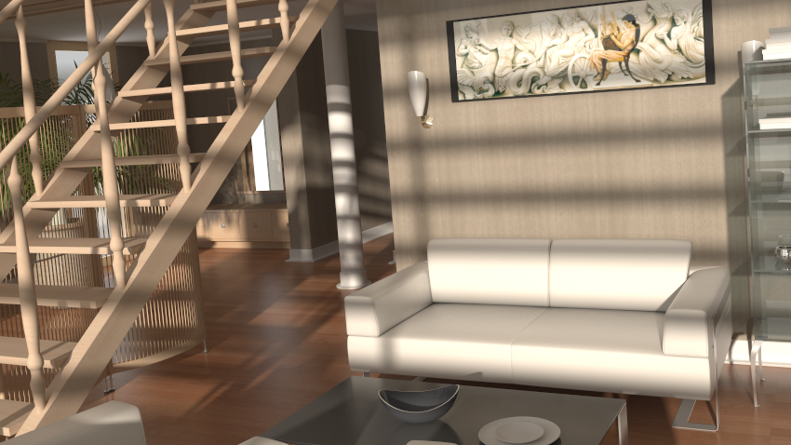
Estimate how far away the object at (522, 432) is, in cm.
296.4
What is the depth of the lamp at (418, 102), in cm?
502.8
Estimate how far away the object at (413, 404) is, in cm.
318.8
